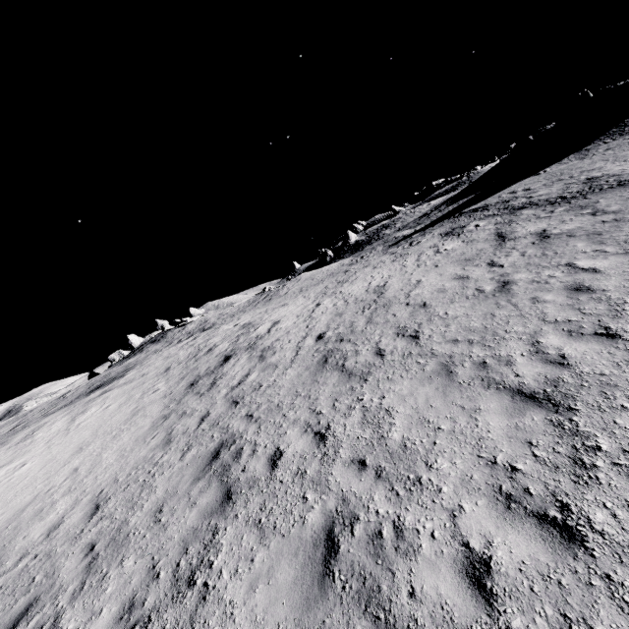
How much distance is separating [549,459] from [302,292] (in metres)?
23.8

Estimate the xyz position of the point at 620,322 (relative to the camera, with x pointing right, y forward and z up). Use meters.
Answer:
(5.88, 6.04, -0.16)

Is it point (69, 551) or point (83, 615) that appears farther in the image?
point (69, 551)

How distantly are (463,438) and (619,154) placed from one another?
2317cm

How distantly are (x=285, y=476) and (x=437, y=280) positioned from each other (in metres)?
9.62

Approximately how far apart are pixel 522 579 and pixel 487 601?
1.41 feet

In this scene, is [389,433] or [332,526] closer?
[332,526]

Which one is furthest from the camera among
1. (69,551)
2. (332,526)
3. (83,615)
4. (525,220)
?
(525,220)

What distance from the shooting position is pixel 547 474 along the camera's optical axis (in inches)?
161

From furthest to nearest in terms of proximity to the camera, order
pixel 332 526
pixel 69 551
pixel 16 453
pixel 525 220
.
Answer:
pixel 525 220 → pixel 16 453 → pixel 69 551 → pixel 332 526

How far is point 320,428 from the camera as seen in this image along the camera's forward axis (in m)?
7.04

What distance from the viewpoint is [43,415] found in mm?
22562

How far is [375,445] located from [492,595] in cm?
272

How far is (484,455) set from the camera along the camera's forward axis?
4.72 m

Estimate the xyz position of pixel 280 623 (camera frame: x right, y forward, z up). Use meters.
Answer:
(-0.41, 3.82, -3.76)

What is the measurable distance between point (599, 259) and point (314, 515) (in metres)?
9.71

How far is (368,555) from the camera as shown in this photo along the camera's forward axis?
4.12 m

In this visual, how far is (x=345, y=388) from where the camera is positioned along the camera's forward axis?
809 centimetres

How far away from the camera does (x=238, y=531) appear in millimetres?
5340

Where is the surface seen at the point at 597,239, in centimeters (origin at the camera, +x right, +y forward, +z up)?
(875, 974, 233)

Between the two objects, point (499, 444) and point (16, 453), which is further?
point (16, 453)

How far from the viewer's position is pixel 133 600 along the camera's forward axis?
4961 millimetres

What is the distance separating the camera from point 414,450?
17.6ft
